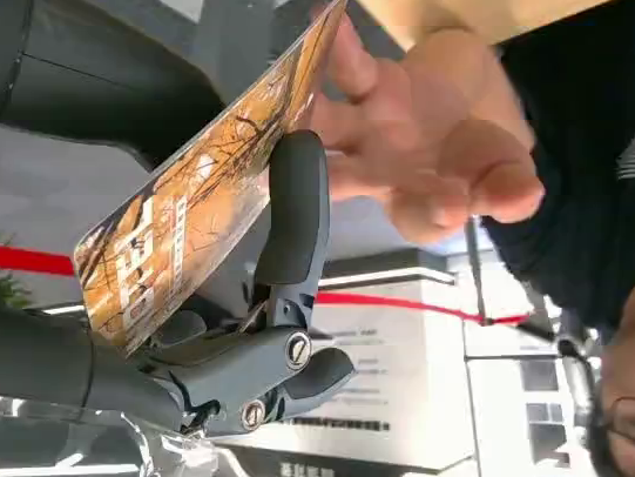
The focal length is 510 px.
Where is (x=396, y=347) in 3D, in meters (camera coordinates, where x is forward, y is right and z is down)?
(5.539, 0.807, 1.149)

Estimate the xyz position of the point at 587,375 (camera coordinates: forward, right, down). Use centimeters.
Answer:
(183.0, 89.3, 45.8)

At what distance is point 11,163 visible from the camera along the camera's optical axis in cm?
251.9

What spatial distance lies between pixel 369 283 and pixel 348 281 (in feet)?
0.81

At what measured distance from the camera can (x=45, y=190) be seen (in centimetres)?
292.8

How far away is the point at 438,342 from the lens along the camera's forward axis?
5527mm

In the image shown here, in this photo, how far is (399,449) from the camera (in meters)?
5.33

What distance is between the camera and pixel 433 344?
214.55 inches

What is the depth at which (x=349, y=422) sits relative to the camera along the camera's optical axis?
18.326 feet

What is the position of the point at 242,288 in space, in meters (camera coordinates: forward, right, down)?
(1.170, -0.177, 0.116)

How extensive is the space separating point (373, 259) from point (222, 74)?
4.59m

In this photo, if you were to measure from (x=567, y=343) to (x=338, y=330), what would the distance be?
4086mm

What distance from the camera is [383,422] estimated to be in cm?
544.1

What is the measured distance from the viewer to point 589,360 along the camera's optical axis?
1.81 metres

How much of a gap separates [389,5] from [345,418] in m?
5.57

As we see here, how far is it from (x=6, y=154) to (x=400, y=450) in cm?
458.1

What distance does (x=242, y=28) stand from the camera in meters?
1.37
